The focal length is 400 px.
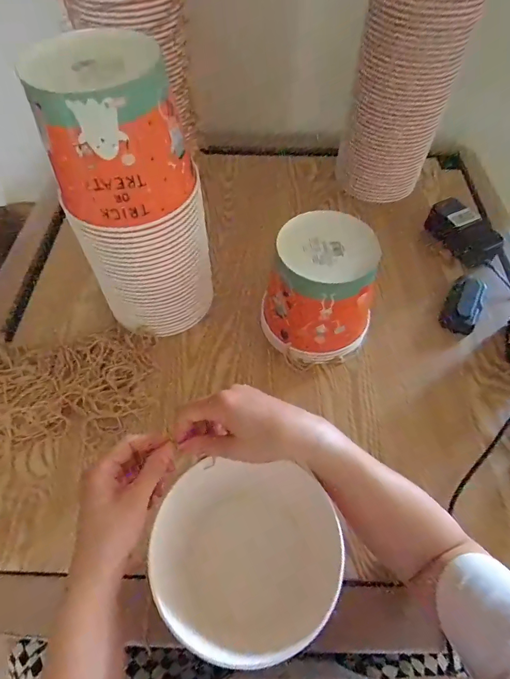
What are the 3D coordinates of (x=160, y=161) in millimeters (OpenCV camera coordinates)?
(-96, -180, 400)

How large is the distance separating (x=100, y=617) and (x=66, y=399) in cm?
28.6

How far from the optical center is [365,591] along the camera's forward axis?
16.94 inches

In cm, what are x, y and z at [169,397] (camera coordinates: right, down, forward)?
(-11.8, 8.0, 54.7)

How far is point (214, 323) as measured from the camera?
629 millimetres

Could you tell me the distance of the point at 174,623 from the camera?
1.003ft

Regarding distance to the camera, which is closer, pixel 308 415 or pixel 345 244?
pixel 308 415

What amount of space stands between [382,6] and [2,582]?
965mm

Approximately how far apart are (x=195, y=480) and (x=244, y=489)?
0.06m

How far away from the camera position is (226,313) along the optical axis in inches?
25.37

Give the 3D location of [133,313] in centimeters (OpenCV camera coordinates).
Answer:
(-17.3, -3.7, 56.2)

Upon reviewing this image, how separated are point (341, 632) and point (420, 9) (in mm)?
864

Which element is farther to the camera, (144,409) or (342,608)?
(144,409)

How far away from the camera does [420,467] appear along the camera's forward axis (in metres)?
0.50

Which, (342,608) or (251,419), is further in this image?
(342,608)

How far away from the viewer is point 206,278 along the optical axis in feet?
1.98

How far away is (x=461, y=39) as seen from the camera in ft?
1.98

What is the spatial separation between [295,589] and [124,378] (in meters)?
0.34

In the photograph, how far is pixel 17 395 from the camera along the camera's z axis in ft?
1.70

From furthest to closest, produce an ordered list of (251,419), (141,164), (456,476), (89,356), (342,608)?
1. (89,356)
2. (456,476)
3. (342,608)
4. (141,164)
5. (251,419)

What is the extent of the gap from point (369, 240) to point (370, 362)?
0.584 feet

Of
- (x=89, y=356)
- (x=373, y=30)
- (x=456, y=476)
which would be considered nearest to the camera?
(x=456, y=476)

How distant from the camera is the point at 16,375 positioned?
53.0 centimetres
